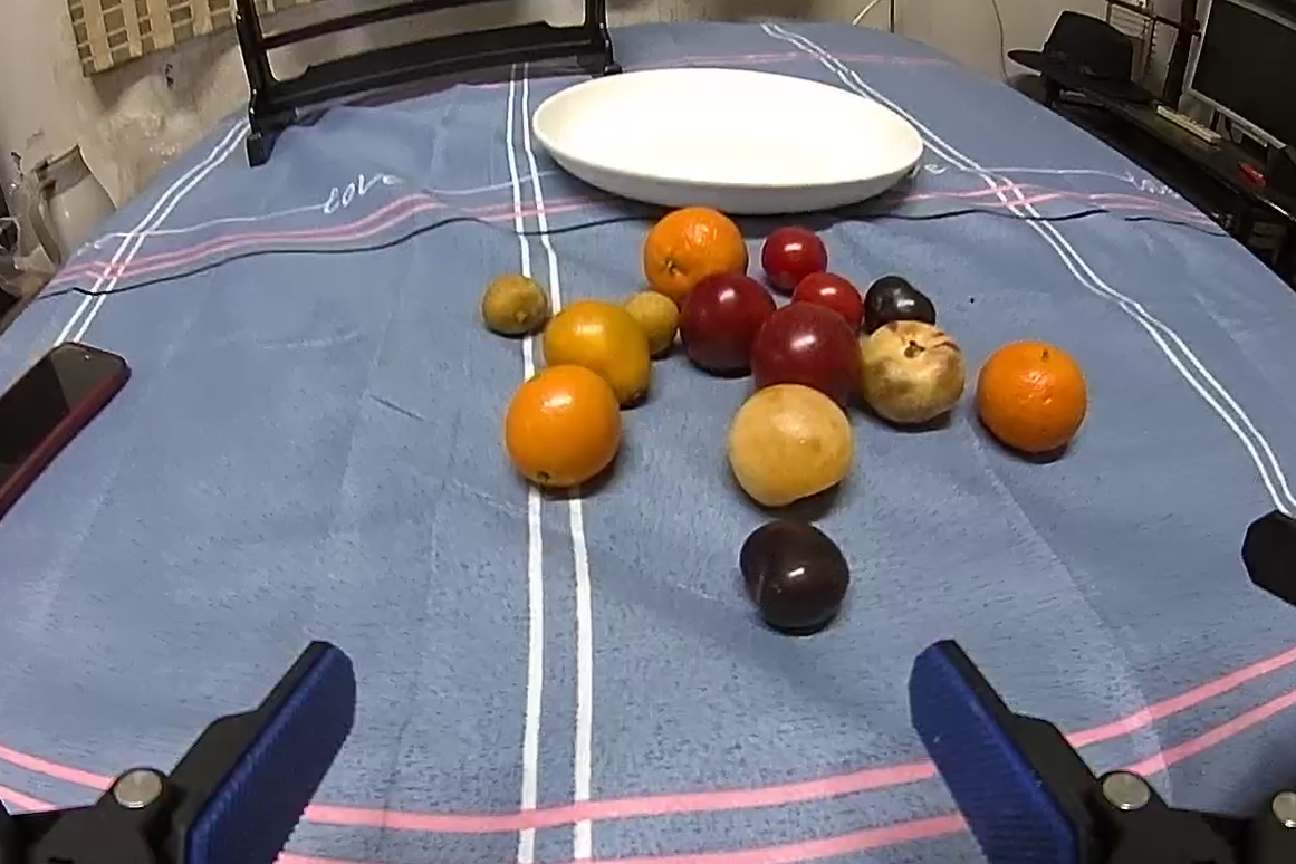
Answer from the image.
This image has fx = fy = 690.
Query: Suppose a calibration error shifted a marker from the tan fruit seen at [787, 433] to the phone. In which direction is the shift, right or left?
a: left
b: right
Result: a: left
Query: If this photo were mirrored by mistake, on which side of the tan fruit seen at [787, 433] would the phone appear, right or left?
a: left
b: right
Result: b: right
